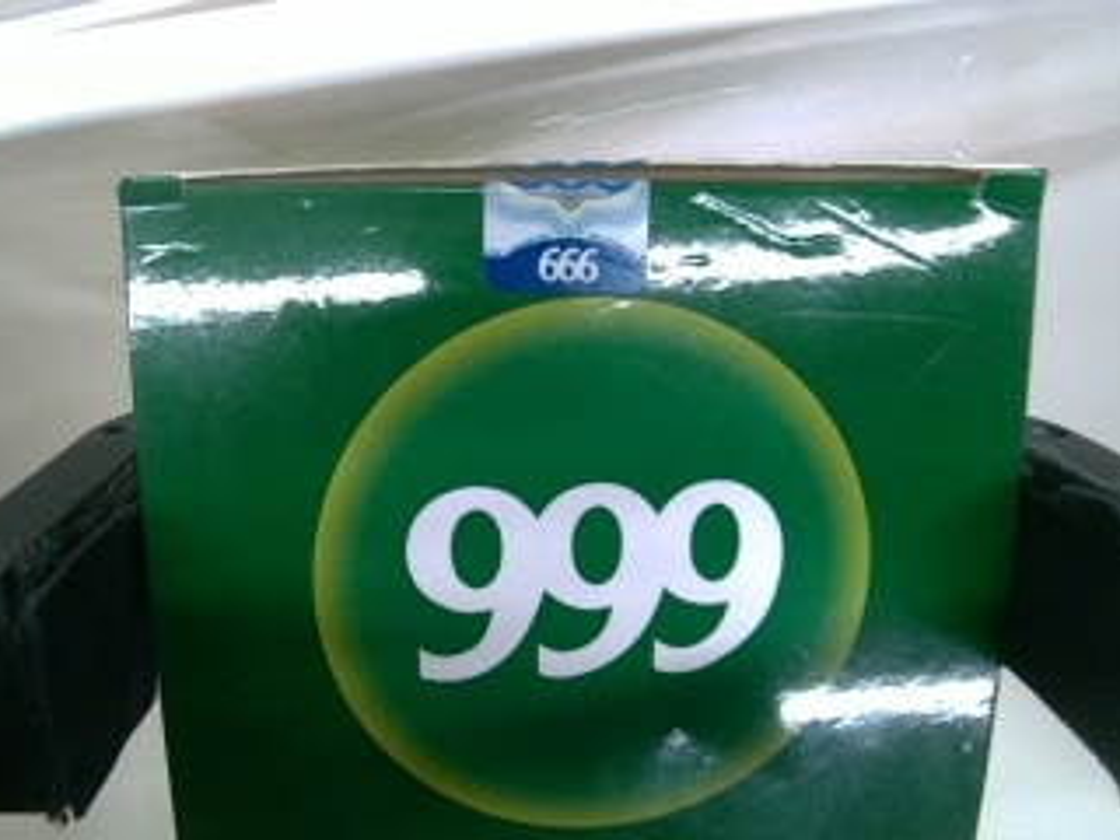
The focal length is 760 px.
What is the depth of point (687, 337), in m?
0.070
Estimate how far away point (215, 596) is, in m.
0.072
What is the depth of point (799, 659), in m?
0.075
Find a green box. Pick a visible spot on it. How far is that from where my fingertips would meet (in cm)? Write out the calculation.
Where the fingertips would meet: pixel (555, 463), depth ≈ 11.2 cm
Green box: pixel (582, 414), depth ≈ 7.0 cm
Ahead = object depth − fingertip depth = 7.0 − 11.2 = -4.2 cm
Right of the fingertips ≈ -0.1 cm
Down from the fingertips ≈ -0.7 cm
Straight-line distance = √(ahead² + right² + down²) = √((-4.2)² + (-0.1)² + (-0.7)²) = 4.3 cm
